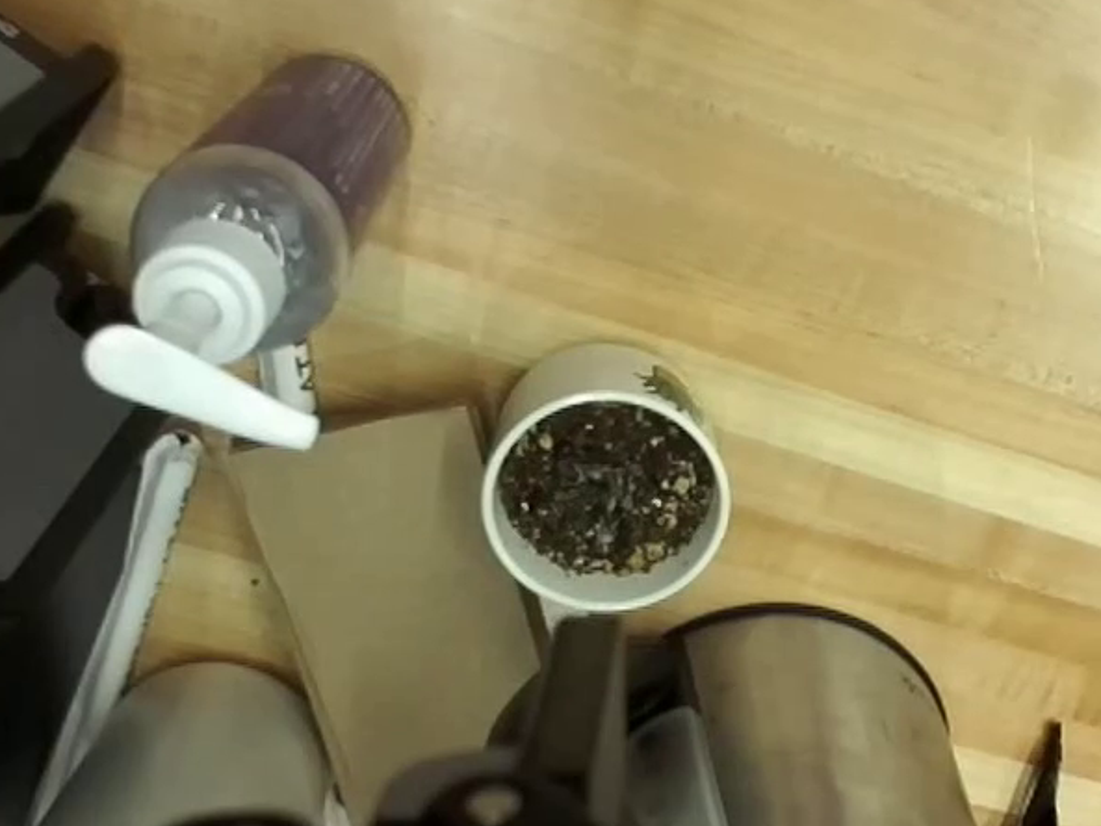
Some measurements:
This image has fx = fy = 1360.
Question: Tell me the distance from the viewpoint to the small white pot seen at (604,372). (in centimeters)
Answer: around 44.1 cm

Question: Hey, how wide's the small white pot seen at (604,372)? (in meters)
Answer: around 0.080 m

